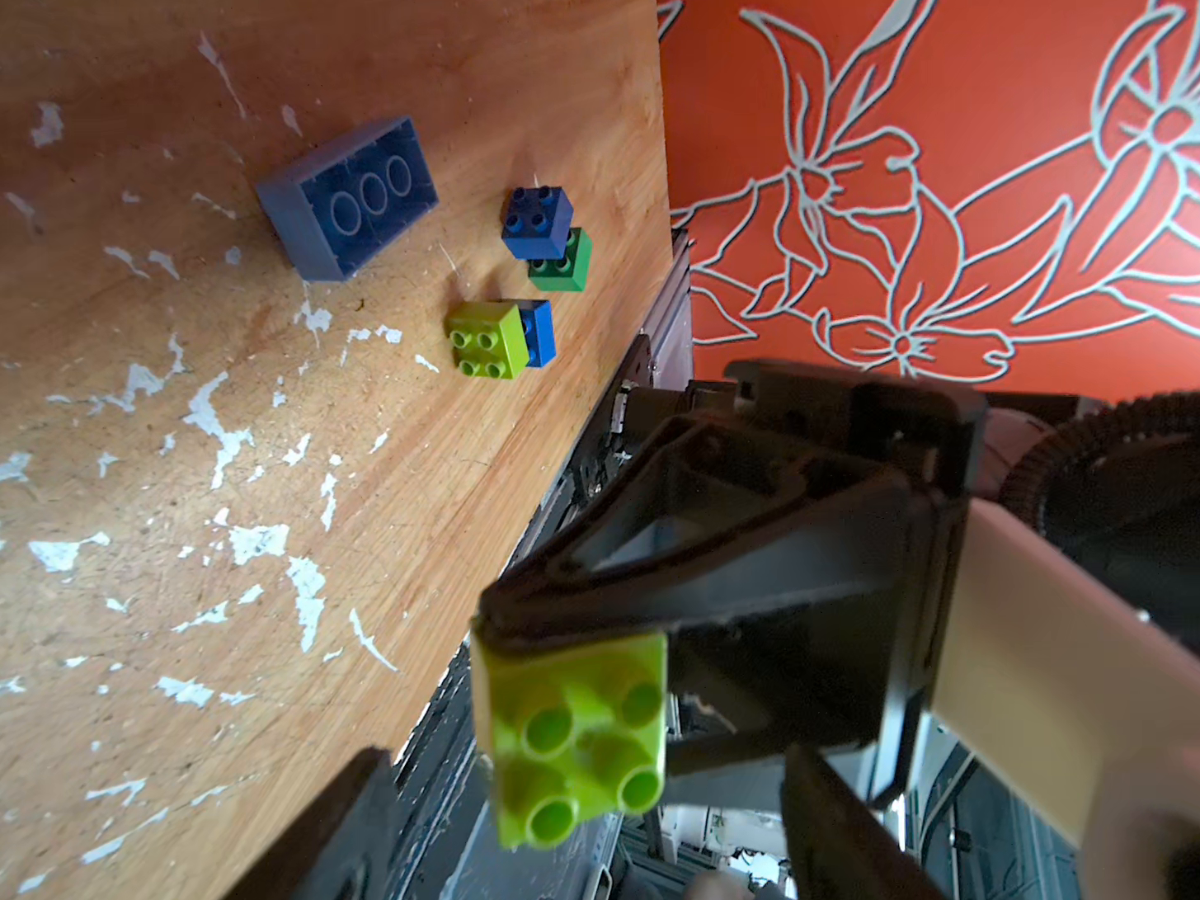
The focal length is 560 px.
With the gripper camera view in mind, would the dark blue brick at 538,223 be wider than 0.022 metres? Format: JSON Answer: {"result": true}
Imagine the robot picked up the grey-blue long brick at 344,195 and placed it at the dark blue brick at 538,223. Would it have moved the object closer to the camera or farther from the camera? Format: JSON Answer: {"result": "farther"}
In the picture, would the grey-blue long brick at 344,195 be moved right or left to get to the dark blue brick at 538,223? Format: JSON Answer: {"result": "right"}
